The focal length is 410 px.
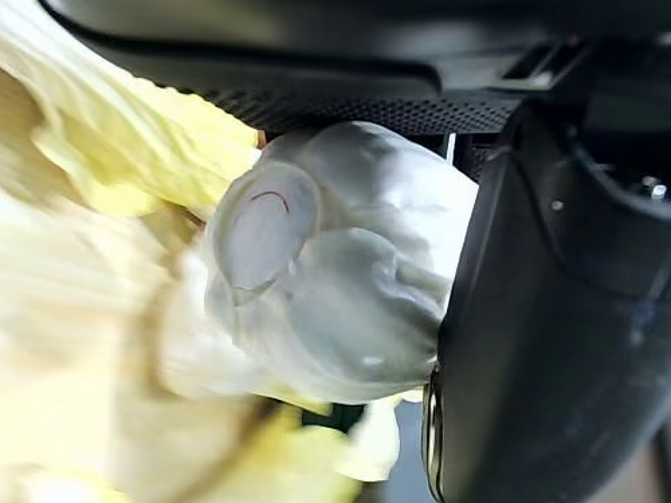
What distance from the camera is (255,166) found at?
9.5 centimetres

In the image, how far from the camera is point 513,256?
4.9 cm

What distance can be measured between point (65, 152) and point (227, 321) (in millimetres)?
159

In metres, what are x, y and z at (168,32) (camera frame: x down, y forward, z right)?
(-0.027, 0.052, -0.020)

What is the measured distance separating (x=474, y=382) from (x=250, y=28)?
56mm

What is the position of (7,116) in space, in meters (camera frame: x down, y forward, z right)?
(-0.060, 0.197, -0.142)

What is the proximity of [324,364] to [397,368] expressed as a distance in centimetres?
1.4

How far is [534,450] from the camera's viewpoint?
0.06 metres

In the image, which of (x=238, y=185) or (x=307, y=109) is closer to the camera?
(x=307, y=109)

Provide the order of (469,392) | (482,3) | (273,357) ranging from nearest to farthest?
1. (482,3)
2. (469,392)
3. (273,357)

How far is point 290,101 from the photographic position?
0.231ft

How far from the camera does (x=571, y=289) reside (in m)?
0.04

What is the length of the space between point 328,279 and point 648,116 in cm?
5.6

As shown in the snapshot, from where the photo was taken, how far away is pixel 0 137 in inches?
7.68

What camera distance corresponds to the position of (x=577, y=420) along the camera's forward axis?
0.05 m

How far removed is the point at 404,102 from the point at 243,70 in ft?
0.09

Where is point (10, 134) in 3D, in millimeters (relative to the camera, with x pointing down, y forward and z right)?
(-51, 198, -140)

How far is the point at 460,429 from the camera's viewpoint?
66 mm

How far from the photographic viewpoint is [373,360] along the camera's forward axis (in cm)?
7.8

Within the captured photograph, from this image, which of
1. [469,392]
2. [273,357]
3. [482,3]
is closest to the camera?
[482,3]

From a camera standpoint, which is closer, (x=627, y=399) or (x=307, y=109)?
(x=627, y=399)

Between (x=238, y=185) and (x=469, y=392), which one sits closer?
(x=469, y=392)

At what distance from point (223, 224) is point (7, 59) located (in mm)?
153
